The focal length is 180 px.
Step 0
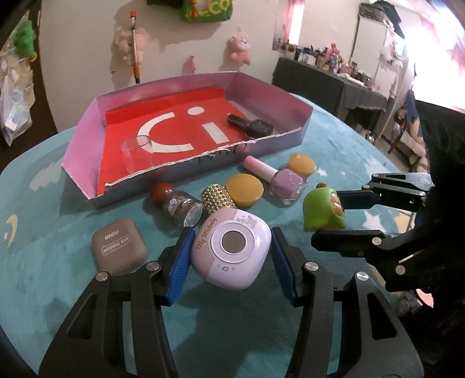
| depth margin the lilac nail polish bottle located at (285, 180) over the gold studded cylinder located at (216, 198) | 0.027 m |
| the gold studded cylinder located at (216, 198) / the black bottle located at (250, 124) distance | 0.149 m |
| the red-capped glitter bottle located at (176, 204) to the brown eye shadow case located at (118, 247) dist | 0.063 m |
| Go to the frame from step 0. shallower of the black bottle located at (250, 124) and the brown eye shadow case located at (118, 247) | the brown eye shadow case |
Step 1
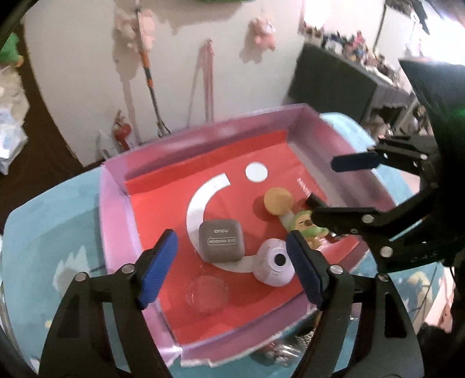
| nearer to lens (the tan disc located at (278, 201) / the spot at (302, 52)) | the tan disc located at (278, 201) |
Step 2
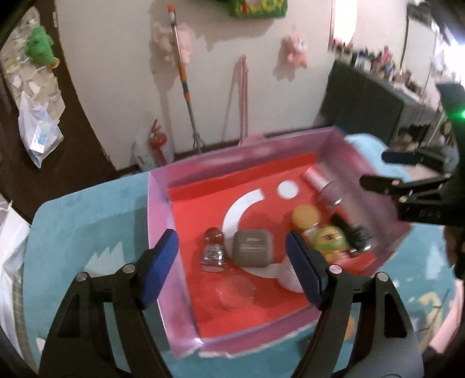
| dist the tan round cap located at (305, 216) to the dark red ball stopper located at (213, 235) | 0.123 m |
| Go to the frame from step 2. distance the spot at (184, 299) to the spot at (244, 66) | 1.107 m |
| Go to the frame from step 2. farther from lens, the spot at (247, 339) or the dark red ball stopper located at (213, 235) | the dark red ball stopper located at (213, 235) |
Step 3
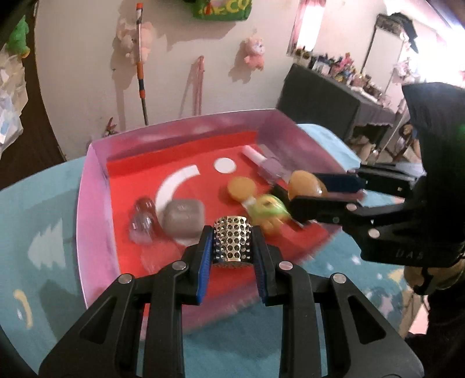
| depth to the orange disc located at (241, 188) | 0.232 m |
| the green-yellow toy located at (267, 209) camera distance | 0.193 m |
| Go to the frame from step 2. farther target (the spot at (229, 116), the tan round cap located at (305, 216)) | the spot at (229, 116) |
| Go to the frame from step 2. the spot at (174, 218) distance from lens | 0.242 m |
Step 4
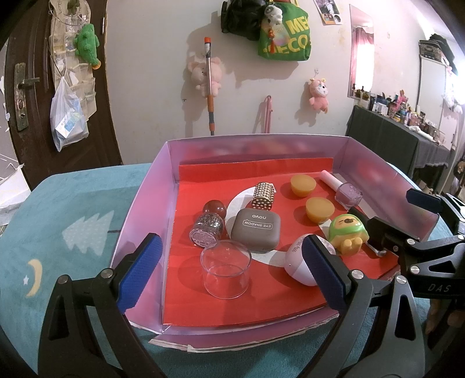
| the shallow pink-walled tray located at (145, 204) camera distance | 0.144 m |
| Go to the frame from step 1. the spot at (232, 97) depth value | 1.196 m |
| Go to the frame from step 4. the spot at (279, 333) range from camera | 0.093 m |
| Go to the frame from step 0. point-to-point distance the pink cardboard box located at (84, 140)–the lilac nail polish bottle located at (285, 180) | 0.251 m |
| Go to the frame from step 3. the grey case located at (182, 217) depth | 0.189 m |
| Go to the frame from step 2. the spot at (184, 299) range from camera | 0.163 m |
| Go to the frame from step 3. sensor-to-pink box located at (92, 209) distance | 0.149 m |
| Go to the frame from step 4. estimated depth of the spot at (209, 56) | 0.770 m |
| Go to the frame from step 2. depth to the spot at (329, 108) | 1.232 m |
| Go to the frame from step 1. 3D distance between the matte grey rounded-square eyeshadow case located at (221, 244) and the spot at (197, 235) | 0.036 m |
